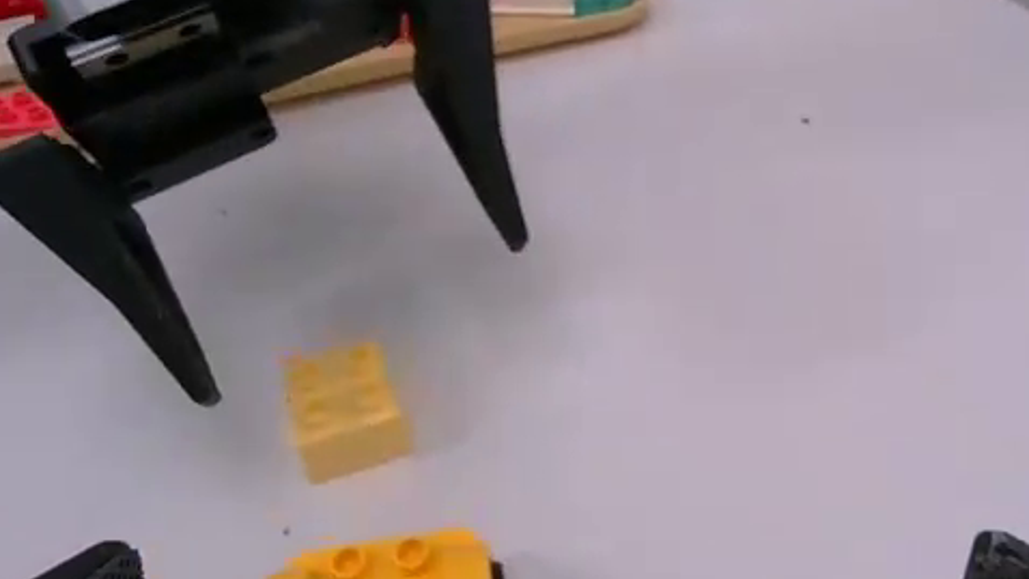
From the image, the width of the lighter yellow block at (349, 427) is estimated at 3.0cm.
